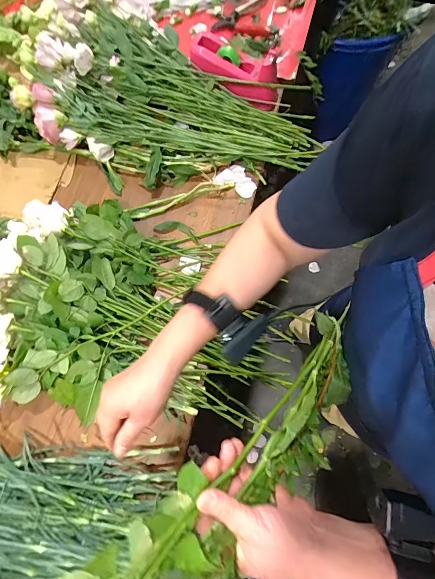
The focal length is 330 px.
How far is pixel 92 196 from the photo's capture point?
73.5cm

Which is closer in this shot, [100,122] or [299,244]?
[299,244]

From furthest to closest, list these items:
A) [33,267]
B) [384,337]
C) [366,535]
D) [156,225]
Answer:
[156,225], [33,267], [366,535], [384,337]

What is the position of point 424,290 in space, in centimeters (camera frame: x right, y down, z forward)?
(14.4, 0.1, 23.0)

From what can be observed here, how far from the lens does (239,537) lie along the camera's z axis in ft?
0.94

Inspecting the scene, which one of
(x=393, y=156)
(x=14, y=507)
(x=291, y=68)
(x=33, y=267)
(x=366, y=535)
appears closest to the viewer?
(x=393, y=156)

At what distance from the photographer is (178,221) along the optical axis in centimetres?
70.0

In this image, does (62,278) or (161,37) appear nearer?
(62,278)

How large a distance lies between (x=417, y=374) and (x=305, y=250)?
0.17 m

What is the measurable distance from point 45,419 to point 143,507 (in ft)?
0.76

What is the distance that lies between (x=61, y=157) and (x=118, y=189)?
6.52 inches

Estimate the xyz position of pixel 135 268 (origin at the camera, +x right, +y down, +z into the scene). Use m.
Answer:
(-0.154, -0.040, 0.619)

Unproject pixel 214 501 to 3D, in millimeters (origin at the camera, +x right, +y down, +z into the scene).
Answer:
(-2, 190, 294)

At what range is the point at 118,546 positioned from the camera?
18.60 inches

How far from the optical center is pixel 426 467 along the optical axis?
0.24m

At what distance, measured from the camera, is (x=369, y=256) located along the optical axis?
28.4 cm

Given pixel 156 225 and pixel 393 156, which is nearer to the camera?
pixel 393 156

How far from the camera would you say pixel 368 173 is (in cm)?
26.0

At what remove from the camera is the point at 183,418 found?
579 mm

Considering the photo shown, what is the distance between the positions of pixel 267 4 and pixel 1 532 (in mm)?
1355

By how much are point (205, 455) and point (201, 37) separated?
131.4cm

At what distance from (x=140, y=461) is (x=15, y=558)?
197 millimetres

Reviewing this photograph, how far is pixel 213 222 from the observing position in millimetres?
706
